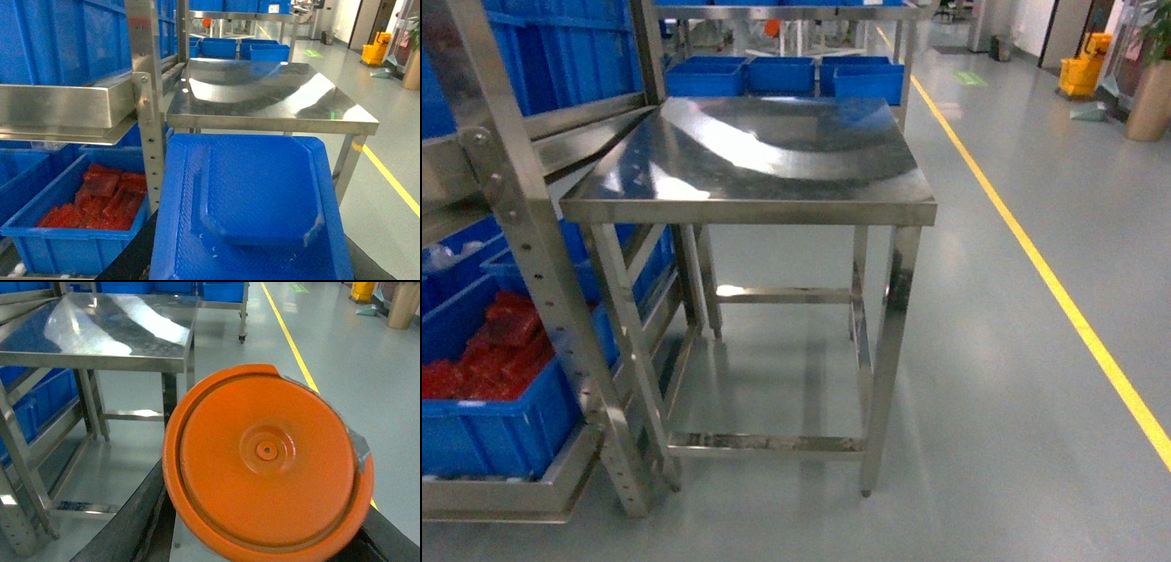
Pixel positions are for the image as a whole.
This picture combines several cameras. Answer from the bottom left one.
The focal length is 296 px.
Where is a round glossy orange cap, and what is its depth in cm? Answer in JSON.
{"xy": [267, 463], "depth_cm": 6.7}
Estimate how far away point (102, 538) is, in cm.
6.2
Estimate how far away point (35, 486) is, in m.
0.942
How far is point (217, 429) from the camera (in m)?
0.068
